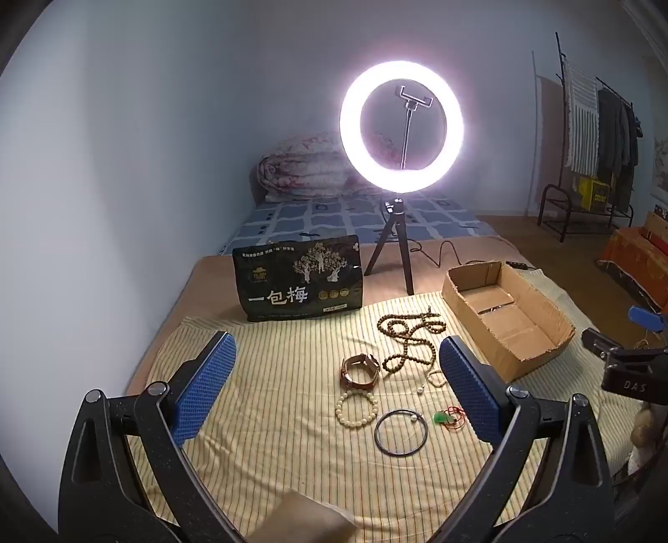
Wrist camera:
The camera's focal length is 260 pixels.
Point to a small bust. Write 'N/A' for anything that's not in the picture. N/A
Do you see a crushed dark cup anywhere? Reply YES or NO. NO
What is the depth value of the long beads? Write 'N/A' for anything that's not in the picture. 411 mm
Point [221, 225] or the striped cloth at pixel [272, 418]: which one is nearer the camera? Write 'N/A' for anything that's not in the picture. the striped cloth at pixel [272, 418]
